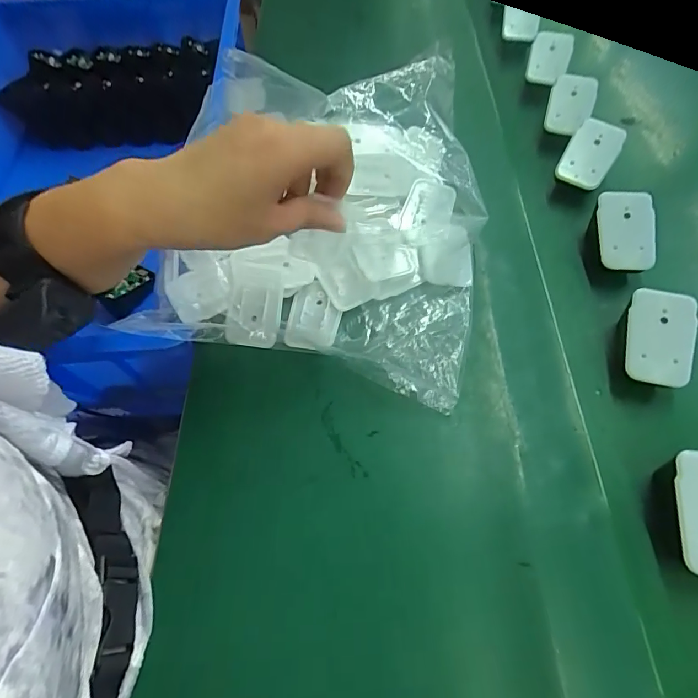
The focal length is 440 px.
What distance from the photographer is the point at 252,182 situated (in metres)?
0.224

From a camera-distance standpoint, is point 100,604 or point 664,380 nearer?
point 100,604

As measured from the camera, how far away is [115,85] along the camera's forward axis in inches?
24.51

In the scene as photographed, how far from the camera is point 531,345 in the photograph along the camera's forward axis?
34.1cm

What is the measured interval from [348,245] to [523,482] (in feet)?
0.745

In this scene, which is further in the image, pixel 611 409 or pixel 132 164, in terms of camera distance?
pixel 611 409

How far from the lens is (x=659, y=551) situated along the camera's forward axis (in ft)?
0.889

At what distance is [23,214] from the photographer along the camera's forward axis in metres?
0.248

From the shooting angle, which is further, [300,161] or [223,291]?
[223,291]

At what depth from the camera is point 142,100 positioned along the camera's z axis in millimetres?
640

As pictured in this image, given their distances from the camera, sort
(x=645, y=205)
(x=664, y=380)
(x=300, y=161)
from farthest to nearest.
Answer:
(x=645, y=205)
(x=664, y=380)
(x=300, y=161)

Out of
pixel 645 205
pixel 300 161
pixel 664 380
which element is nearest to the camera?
pixel 300 161

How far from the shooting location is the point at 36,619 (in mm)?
166

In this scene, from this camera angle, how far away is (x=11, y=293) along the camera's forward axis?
0.862 feet

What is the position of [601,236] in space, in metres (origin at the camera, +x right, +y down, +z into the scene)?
(0.201, -0.090, 0.349)

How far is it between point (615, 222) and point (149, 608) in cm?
43.6

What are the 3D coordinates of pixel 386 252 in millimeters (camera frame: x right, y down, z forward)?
(32, -83, 375)

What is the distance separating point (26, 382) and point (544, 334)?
33.8 centimetres

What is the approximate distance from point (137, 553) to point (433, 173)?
1.215 ft

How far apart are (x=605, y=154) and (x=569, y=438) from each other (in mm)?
259

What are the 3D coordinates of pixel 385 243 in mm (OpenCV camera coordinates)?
(31, -92, 380)

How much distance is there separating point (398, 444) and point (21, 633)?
0.221 meters

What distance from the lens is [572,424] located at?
304 mm
